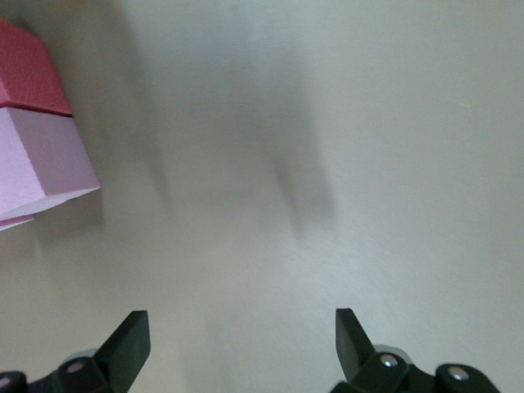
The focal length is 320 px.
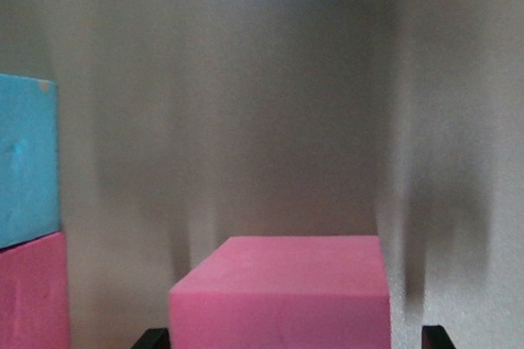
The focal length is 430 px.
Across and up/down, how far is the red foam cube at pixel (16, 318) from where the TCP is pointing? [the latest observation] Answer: Along its own axes, the gripper should go toward the red foam cube at pixel (16, 318) by 101 millimeters to the left and 9 millimeters up.
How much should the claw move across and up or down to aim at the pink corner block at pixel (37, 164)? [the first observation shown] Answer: Lining the jaws up with the pink corner block at pixel (37, 164) requires a translation of 132 millimeters to the left and 76 millimeters up.
